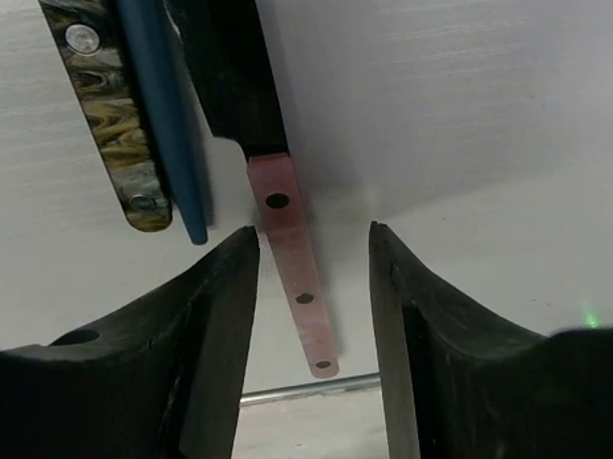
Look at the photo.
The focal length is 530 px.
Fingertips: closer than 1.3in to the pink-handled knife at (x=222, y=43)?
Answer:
No.
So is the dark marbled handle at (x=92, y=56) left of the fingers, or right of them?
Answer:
Left.
